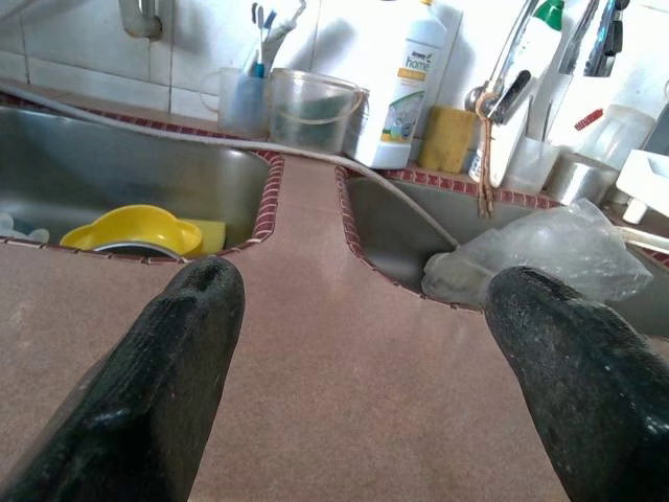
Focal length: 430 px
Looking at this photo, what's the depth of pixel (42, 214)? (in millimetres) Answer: approx. 568 mm
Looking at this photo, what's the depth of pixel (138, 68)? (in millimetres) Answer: approx. 592 mm
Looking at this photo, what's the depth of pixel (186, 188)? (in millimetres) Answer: approx. 581 mm
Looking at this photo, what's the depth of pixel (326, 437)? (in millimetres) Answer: approx. 181 mm
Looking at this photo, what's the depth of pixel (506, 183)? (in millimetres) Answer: approx. 644 mm
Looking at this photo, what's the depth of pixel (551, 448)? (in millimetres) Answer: approx. 77 mm
